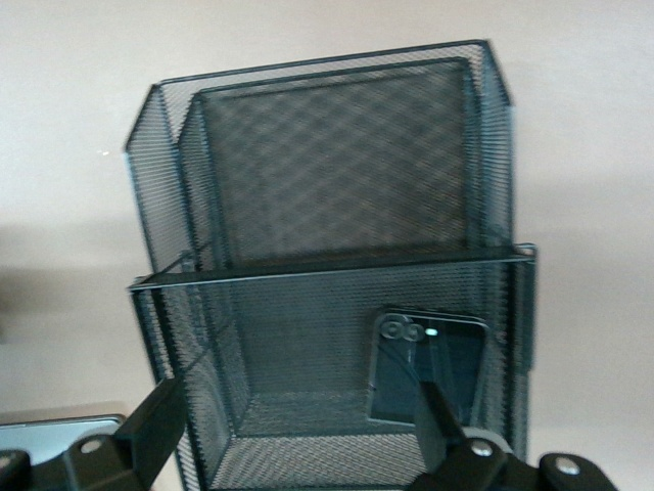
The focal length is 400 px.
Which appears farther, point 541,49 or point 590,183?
point 590,183

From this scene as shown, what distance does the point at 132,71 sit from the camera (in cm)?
36.5

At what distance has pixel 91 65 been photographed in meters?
0.367

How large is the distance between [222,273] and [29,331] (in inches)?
13.76

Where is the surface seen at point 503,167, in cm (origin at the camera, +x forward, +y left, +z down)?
(25.5, -11.2, -5.2)

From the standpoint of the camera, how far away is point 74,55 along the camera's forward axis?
36.6 centimetres

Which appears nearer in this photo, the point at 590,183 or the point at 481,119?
the point at 481,119

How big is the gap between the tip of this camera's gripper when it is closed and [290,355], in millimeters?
267

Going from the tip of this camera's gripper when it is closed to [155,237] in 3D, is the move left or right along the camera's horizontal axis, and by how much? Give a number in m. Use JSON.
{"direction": "left", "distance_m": 0.113}

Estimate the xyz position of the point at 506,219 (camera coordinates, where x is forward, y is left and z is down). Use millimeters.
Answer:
(258, -116, -18)

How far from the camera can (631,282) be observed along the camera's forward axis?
375 millimetres

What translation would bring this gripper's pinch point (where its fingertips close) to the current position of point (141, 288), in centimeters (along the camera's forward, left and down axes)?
(9.0, 11.1, -3.3)

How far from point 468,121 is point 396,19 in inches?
4.18

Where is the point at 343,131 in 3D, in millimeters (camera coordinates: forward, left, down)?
(362, -13, -106)

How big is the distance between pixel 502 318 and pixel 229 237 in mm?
262

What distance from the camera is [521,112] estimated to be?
0.346 m

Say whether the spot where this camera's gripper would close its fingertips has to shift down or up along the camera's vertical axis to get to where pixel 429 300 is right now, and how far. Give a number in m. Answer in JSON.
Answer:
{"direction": "up", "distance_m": 0.024}

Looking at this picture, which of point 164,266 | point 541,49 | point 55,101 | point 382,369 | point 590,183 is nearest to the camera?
point 382,369

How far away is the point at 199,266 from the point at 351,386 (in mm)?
207

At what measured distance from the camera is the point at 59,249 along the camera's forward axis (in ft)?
1.375

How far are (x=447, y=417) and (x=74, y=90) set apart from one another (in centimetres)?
42.9

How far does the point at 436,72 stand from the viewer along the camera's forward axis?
1.121ft

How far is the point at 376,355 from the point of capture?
263mm

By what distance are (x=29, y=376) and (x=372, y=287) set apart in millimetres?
453

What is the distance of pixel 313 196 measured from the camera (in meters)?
0.381

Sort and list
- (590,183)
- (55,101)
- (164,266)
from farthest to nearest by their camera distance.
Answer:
1. (55,101)
2. (590,183)
3. (164,266)

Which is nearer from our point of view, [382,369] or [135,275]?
[382,369]
